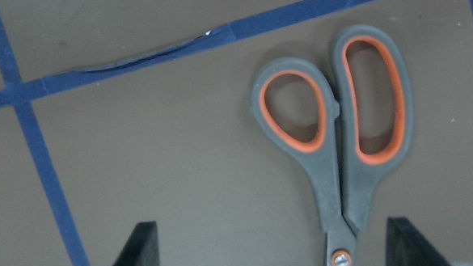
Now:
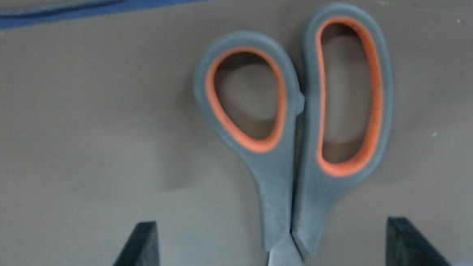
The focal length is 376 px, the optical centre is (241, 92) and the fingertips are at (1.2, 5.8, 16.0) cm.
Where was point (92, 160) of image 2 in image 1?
[176, 174]
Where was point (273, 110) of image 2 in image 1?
[315, 117]
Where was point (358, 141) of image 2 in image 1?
[388, 134]
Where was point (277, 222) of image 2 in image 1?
[330, 207]
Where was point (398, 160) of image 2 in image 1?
[424, 145]
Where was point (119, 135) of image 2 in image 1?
[194, 151]
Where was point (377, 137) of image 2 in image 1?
[403, 128]
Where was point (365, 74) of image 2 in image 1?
[387, 79]
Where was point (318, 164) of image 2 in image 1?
[358, 156]
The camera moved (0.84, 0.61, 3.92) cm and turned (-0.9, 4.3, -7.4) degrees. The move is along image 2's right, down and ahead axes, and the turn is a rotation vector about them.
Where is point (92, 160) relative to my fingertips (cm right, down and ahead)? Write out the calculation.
In image 1: (176, 174)
Lens distortion: small
With the camera's turn undone = (176, 174) rotated by (0.9, -4.3, 7.4) degrees = (137, 158)
Parallax in x = 137 - 92 = 45 px
Pixels from centre = 137 - 241 = -104 px
Depth = (focal length × move right - pixels from centre × move ahead) / parallax = (376 × 0.84 - (-104) × 3.92) / 45 = (315.84 - (-407.68)) / 45 = 723.52 / 45 = 16.1 cm
Right of the camera = (x - centre x) × depth / focal length = (92 - 241) × 16.1 / 376 = -6.4 cm
Down from the camera = (y - centre y) × depth / focal length = (160 - 92) × 16.1 / 376 = 2.9 cm
Offset = (right, down, depth) - fingertips = (-6.4, 2.9, 16.1) - (1.2, 5.8, 16.0) = (-7.6, -2.9, 0.1) cm
Between the fingers? no
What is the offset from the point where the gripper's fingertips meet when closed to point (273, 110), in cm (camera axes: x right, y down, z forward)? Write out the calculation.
In image 1: (315, 117)
Lens distortion: small
With the camera's turn undone = (315, 117) rotated by (0.9, -4.3, 7.4) degrees = (283, 118)
Parallax in x = 283 - 273 = 10 px
Pixels from centre = 283 - 241 = 42 px
Depth = (focal length × move right - pixels from centre × move ahead) / parallax = (376 × 0.84 - 42 × 3.92) / 10 = (315.84 - 164.64) / 10 = 151.2 / 10 = 15.1 cm
Right of the camera = (x - centre x) × depth / focal length = (273 - 241) × 15.1 / 376 = 1.3 cm
Down from the camera = (y - centre y) × depth / focal length = (110 - 92) × 15.1 / 376 = 0.7 cm
Offset = (right, down, depth) - fingertips = (1.3, 0.7, 15.1) - (1.2, 5.8, 16.0) = (0.1, -5.1, -0.9) cm
Between the fingers? no
